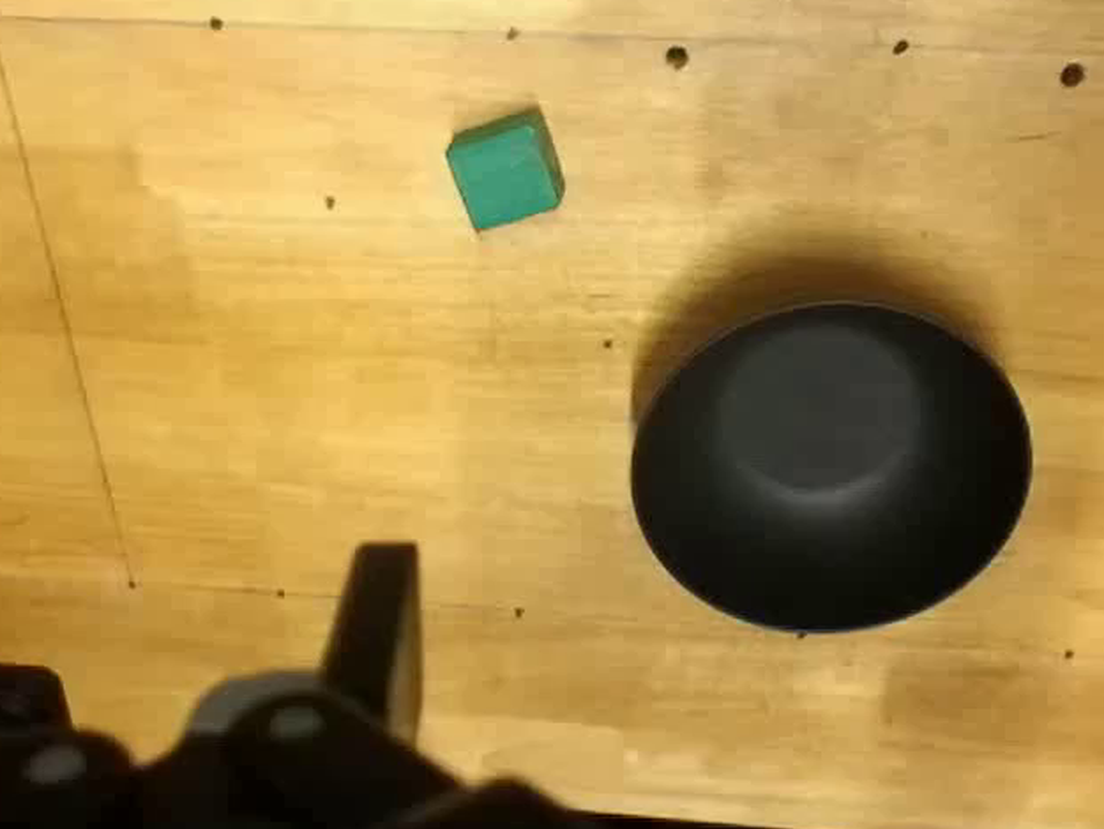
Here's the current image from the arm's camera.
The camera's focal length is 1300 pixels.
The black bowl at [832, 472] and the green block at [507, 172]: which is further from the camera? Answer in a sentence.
The black bowl is further.
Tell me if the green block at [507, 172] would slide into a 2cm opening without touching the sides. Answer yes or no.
no
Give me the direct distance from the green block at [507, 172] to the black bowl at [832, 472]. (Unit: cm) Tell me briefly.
Roughly 17.7cm.
